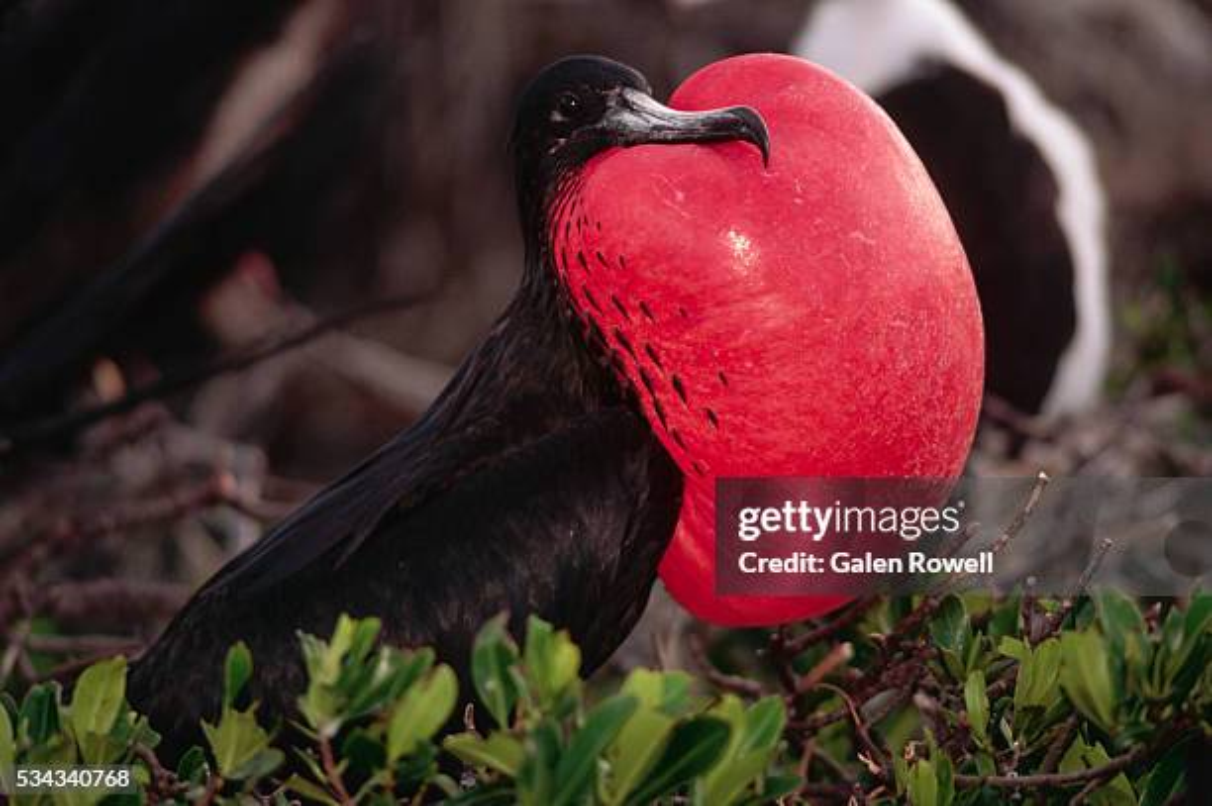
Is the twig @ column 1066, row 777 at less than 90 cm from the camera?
No

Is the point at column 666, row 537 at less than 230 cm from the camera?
Yes

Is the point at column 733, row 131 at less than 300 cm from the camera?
Yes

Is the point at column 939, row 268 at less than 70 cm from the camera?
No

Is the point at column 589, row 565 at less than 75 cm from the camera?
No

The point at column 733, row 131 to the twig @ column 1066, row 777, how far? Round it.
Just about 18 in.

